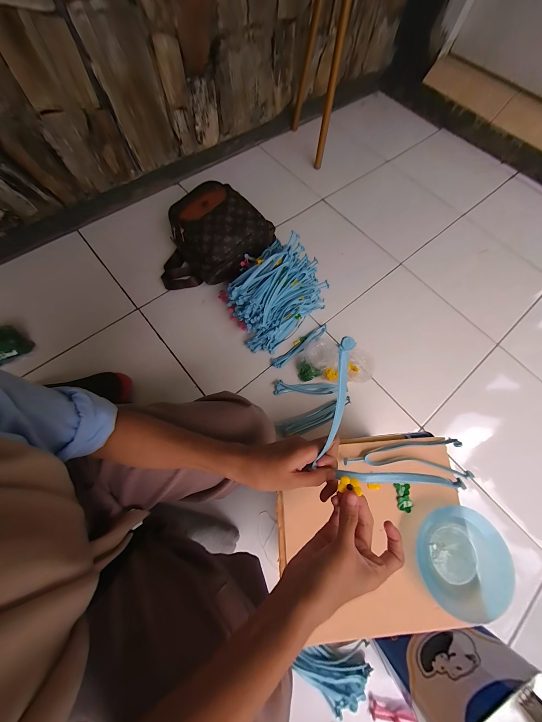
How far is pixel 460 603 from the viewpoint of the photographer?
32.2 cm

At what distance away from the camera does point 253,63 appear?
769mm

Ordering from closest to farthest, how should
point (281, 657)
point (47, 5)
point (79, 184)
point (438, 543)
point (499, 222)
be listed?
point (281, 657) → point (438, 543) → point (47, 5) → point (79, 184) → point (499, 222)

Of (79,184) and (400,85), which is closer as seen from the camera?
(79,184)

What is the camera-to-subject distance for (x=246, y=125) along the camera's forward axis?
891mm

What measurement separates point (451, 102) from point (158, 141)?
1.200 m

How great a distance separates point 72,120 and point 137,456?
0.873 metres

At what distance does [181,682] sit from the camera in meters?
0.225

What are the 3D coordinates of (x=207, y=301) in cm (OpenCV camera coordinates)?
(-19.7, -18.3, 74.5)

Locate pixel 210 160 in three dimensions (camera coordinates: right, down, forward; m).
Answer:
(-0.224, -0.744, 0.896)

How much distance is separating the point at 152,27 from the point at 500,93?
1.253 meters

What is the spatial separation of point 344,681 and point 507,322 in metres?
1.001

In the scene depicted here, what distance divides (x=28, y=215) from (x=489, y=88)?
5.603ft

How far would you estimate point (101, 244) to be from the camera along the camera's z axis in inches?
32.32

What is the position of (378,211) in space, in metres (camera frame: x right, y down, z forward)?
(0.399, -0.558, 0.899)

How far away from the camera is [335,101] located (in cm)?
107.3

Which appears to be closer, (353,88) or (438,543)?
(438,543)

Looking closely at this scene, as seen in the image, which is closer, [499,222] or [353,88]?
[499,222]

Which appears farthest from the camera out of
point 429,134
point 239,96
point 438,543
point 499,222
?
point 429,134

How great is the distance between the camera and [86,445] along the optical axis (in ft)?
0.911

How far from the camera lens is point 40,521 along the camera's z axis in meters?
0.176

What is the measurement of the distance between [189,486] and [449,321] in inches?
35.91

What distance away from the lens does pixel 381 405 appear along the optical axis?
3.148 feet
